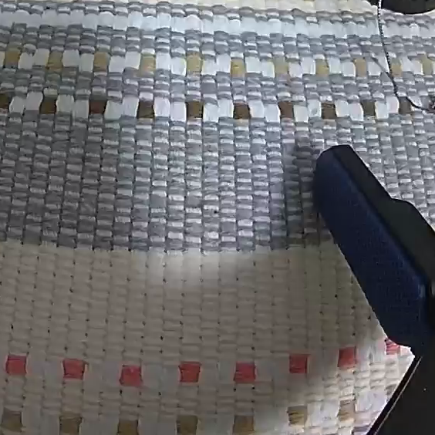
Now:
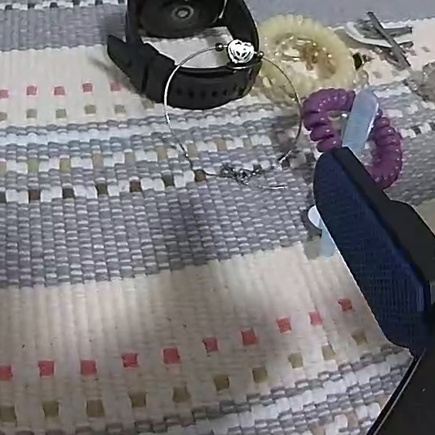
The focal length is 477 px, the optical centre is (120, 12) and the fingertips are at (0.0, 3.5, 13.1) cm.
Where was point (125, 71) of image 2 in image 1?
out of view
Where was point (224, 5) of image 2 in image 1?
out of view
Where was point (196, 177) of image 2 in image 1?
[400, 107]
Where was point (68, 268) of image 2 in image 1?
[235, 225]
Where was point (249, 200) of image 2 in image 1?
out of view
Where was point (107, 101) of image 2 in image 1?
out of view
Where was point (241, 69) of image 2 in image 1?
out of view
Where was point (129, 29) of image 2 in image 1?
out of view
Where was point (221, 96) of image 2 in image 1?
[432, 1]
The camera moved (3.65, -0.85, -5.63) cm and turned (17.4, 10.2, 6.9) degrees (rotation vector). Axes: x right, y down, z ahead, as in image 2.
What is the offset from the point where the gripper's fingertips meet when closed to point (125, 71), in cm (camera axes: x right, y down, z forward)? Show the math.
Match in image 1: out of view, so can't triangulate
Estimated depth ≈ 21.5 cm
Right of the camera = (x - centre x) · depth / focal length = (125 - 120) · 21.5 / 477 = 0.2 cm
Down from the camera = (y - centre y) · depth / focal length = (71 - 12) · 21.5 / 477 = 2.7 cm
From the fingertips = (right, down, depth) - fingertips = (0.2, 2.7, 21.5) - (0.0, 3.5, 13.1) = (0.2, -0.8, 8.4) cm
Between the fingers? no
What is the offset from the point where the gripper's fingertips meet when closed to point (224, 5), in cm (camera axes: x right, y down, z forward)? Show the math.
Match in image 1: out of view, so can't triangulate
Estimated depth ≈ 23.6 cm
Right of the camera = (x - centre x) · depth / focal length = (224 - 120) · 23.6 / 477 = 5.1 cm
Down from the camera = (y - centre y) · depth / focal length = (5 - 12) · 23.6 / 477 = -0.3 cm
From the fingertips = (right, down, depth) - fingertips = (5.1, -0.3, 23.6) - (0.0, 3.5, 13.1) = (5.1, -3.8, 10.5) cm
Between the fingers? no
